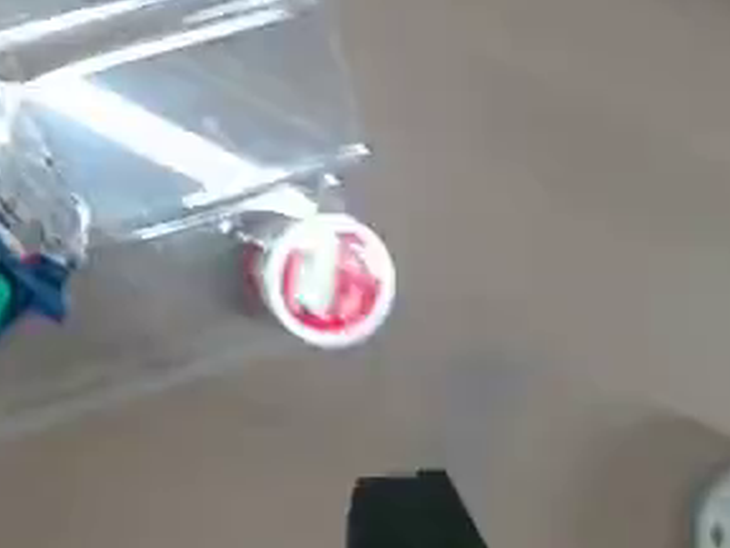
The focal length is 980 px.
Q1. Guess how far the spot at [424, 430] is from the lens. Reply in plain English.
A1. Along the camera's viewing axis, the spot at [424, 430] is 56.2 centimetres out.

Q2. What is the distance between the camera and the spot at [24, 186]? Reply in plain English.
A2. In camera coordinates, the spot at [24, 186] has a depth of 29.0 centimetres.

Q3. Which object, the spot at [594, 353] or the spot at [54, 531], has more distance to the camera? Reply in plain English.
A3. Between the spot at [594, 353] and the spot at [54, 531], the greater distance from the camera belongs to the spot at [594, 353].

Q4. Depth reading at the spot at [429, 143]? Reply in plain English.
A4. Looking through the camera, the spot at [429, 143] is about 54.4 centimetres away.

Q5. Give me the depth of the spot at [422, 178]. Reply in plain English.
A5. Along the camera's viewing axis, the spot at [422, 178] is 54.5 centimetres out.

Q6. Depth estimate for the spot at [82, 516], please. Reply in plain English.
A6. Relative to the camera, the spot at [82, 516] sits at a depth of 51.2 centimetres.

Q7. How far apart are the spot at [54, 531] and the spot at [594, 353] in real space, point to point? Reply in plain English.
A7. The real-world distance between the spot at [54, 531] and the spot at [594, 353] is approximately 31.3 centimetres.

